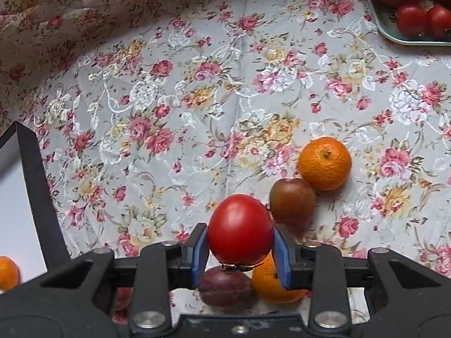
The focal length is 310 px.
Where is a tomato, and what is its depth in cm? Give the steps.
Location: (241, 224)
Endpoints: (207, 227), (272, 232)
Size in pixels = sqrt((272 - 207)**2 + (232 - 227)**2) = 65 px
Actual size ~ 2.6 cm
Depth = focal length * actual size / size in pixels = 310 * 2.6 / 65 = 12.4 cm
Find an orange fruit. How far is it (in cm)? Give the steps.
Location: (324, 161)
Endpoints: (305, 146), (345, 180)
Size in pixels = sqrt((345 - 305)**2 + (180 - 146)**2) = 52 px
Actual size ~ 3.9 cm
Depth = focal length * actual size / size in pixels = 310 * 3.9 / 52 = 23.2 cm
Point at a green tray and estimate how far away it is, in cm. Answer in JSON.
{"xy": [384, 15], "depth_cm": 27.4}
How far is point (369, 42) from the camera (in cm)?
27.5
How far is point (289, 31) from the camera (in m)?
0.301
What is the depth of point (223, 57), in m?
0.308
